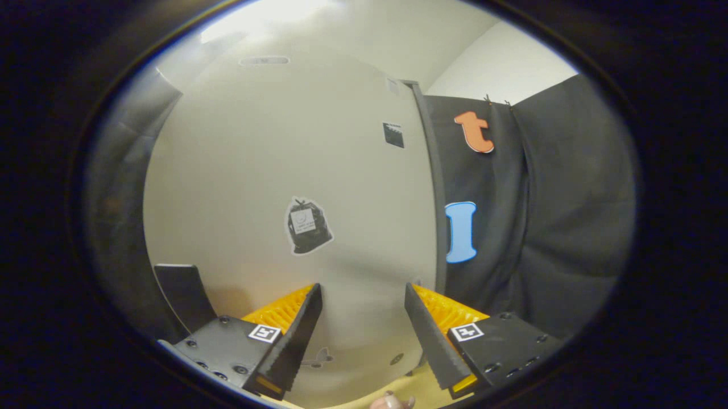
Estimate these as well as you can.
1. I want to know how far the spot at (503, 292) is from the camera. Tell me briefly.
Close to 74.0 cm.
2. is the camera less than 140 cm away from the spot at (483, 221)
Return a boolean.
True
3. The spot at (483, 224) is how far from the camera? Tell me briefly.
I'd estimate 74.4 cm.
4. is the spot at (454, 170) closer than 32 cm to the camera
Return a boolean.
False
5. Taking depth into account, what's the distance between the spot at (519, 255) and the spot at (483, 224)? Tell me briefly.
About 33.7 cm, straight-line.
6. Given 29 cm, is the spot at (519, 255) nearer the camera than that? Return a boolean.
False
